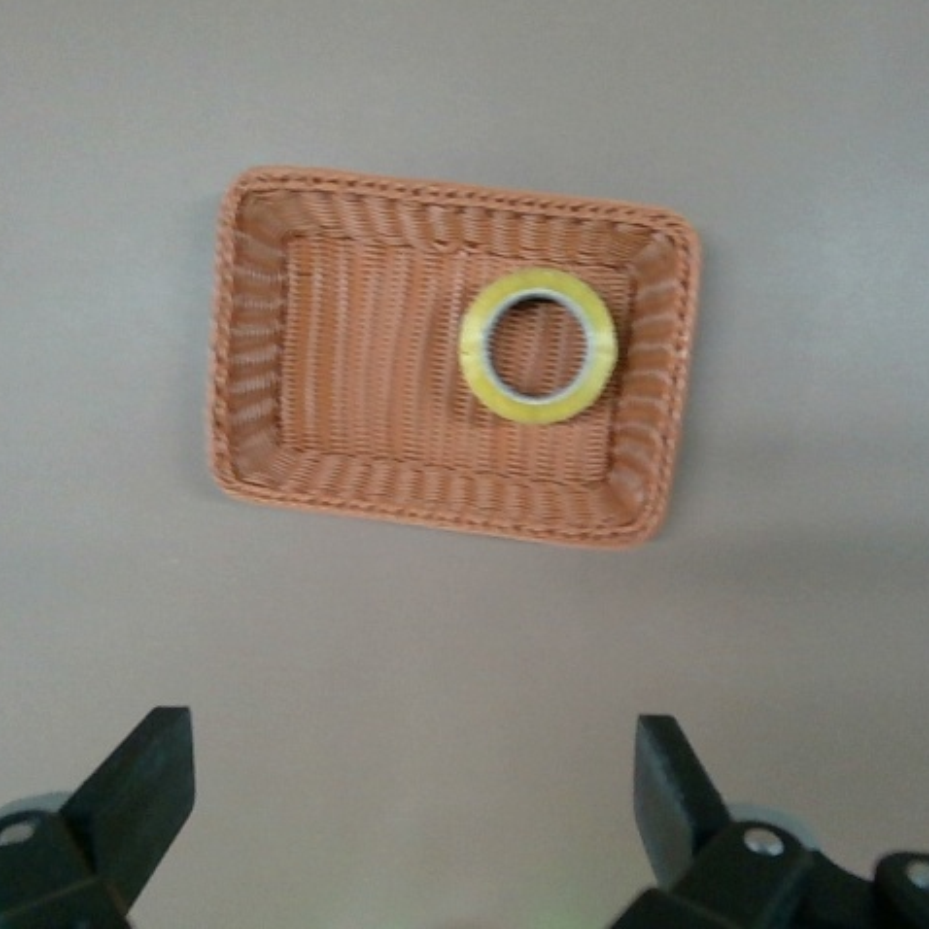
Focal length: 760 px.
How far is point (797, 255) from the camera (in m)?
0.58
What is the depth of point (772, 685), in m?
0.63
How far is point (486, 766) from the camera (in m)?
0.66
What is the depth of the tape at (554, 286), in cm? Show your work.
Actual size ~ 11.4 cm
Edges: (459, 345), (617, 345)
Size in pixels = 617 - 459 = 158 px
Distance = focal length * actual size / size in pixels = 760 * 11.4 / 158 = 54.8 cm
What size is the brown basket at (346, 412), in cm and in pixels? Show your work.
Actual size ~ 34.1 cm
Edges: (215, 331), (685, 383)
Size in pixels = sqrt((685 - 215)**2 + (383 - 331)**2) = 473 px
